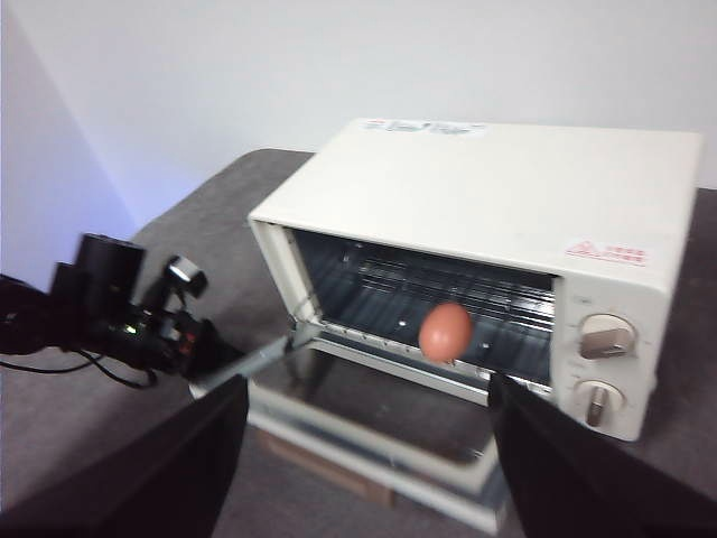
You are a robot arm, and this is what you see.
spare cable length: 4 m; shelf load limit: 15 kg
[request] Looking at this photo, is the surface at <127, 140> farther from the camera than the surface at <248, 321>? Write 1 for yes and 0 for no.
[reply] 1
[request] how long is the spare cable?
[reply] 4 m
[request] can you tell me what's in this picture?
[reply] a white toaster oven sits on a dark grey surface with a reddish-brown egg-shaped object at its opening, a black robot arm on the left and dark gripper fingers in front.
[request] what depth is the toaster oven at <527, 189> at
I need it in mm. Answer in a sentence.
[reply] It's roughly 425 mm from the lens.
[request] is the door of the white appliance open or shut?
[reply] it's open, folded down at the front.
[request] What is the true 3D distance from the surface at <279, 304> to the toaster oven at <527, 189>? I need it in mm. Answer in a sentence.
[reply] They're about 381 mm apart.
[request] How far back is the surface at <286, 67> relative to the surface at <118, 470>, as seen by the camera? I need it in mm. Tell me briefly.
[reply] by 815 mm
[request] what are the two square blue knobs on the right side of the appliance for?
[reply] the knobs are actually round and whitish, not square and blue, and i can't tell what each one is for.
